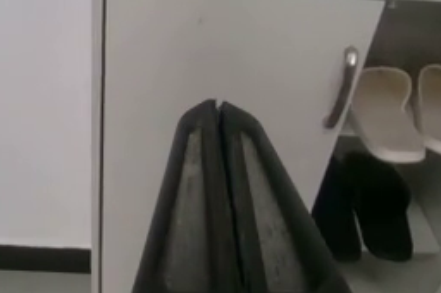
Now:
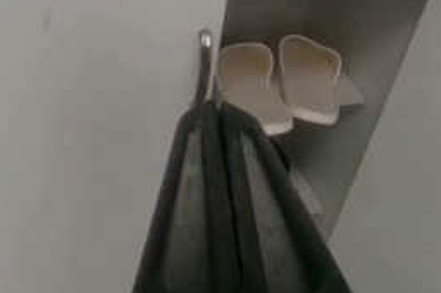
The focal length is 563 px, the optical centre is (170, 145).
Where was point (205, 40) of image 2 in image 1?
[350, 58]
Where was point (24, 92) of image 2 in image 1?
[168, 86]
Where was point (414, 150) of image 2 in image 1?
out of view
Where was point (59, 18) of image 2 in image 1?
[213, 20]
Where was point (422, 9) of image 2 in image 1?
out of view
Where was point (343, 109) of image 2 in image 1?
out of view
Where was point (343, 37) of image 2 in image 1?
out of view
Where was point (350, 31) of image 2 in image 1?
out of view
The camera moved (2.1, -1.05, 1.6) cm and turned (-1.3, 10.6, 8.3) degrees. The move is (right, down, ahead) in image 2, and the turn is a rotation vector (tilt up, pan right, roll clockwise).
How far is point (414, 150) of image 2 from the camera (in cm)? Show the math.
In image 1: out of view, so can't triangulate
Depth ≈ 61.2 cm
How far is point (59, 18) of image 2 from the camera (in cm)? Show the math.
In image 1: (213, 20)
Lens distortion: small
With the camera's turn undone = (213, 20) rotated by (1.3, -10.6, -8.3) degrees = (89, 8)
Disparity in x = 89 − 59 = 30 px
Pixels from centre = 89 − 170 = -81 px
Depth = (focal length × move right − pixels from centre × move ahead) / disparity = (563 × 2.1 − (-81) × 1.6) / 30 = (1182.3 − (-129.6)) / 30 = 1311.9 / 30 = 43.7 cm
